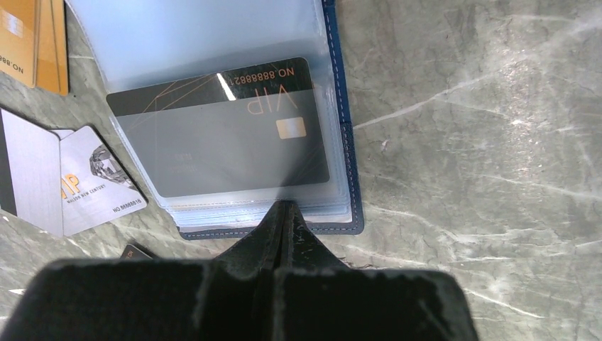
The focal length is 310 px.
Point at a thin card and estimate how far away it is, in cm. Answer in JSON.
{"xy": [101, 195], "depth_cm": 18.4}
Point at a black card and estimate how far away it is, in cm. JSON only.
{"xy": [222, 129], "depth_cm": 12.8}
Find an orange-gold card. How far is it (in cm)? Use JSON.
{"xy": [23, 46], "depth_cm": 14.5}
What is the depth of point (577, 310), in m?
0.148
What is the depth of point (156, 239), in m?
0.194
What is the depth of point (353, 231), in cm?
15.5
